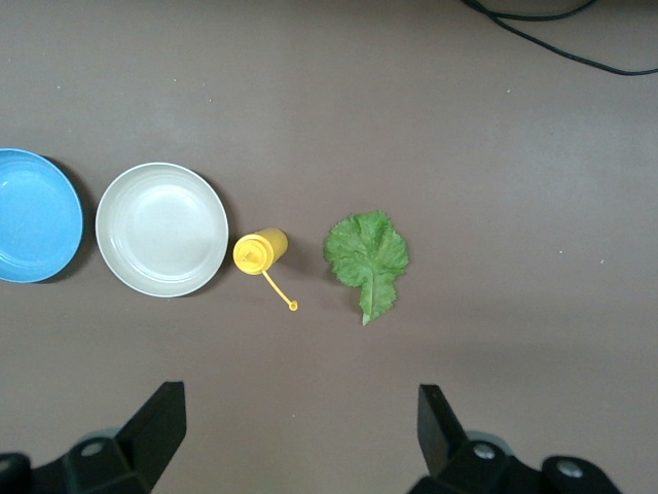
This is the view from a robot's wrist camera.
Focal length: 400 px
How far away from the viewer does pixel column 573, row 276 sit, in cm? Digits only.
59.8
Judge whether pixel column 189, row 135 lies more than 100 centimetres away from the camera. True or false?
False
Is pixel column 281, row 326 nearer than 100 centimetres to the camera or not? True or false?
True
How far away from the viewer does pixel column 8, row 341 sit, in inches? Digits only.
25.1
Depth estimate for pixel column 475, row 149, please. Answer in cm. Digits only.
57.8
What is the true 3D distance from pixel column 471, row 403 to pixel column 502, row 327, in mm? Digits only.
132
